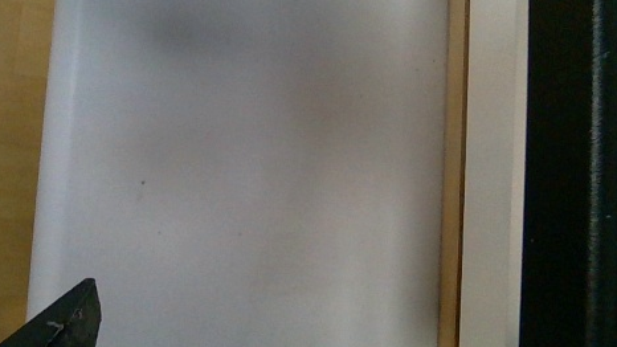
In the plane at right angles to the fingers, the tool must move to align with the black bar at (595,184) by 4.5 cm to the right and 2.7 cm up.
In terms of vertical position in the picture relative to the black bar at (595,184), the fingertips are further down.
